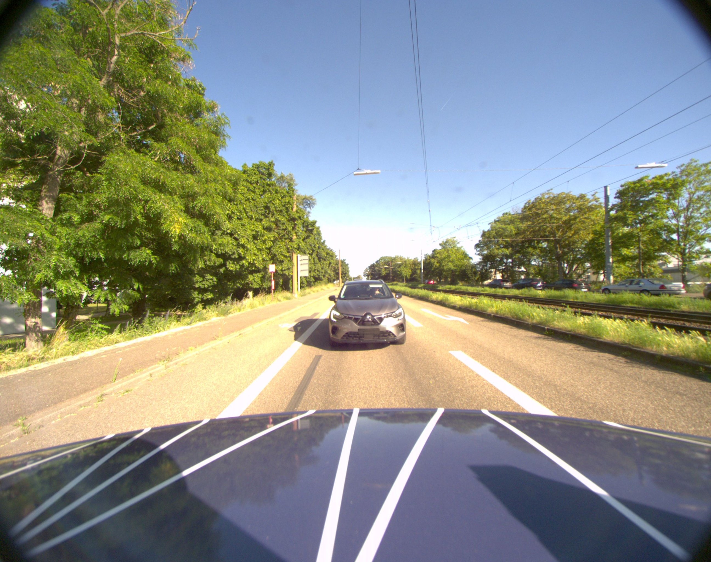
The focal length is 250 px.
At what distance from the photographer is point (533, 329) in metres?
7.01

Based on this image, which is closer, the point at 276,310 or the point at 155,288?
the point at 155,288

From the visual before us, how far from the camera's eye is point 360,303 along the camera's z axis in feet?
20.4

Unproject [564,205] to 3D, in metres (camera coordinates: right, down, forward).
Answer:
(24.95, -9.42, 30.01)

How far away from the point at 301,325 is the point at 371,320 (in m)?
5.46

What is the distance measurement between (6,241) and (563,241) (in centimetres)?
4547

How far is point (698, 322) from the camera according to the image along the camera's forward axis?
8698mm

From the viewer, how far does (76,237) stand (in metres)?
5.69

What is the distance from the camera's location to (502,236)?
1863 inches

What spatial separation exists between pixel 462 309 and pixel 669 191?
26828 mm

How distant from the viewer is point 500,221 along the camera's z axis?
44.2 meters

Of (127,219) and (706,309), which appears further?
(706,309)

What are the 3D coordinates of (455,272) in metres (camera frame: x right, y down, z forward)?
(27.17, -3.01, 68.59)

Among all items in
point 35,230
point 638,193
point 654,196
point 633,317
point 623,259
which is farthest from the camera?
point 623,259

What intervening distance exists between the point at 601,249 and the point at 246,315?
129ft

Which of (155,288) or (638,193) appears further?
(638,193)

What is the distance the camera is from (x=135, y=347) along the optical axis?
6.82m

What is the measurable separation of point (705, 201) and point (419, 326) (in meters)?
35.1

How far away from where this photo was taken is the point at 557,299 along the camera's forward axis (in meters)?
16.3

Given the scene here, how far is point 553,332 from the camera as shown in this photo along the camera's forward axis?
6555mm

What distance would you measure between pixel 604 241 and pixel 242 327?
41629 millimetres

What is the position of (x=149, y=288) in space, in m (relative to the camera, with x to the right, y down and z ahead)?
(-7.63, 0.17, 9.16)

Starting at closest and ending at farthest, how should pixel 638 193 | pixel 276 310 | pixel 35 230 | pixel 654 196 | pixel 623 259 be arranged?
pixel 35 230 → pixel 276 310 → pixel 654 196 → pixel 638 193 → pixel 623 259
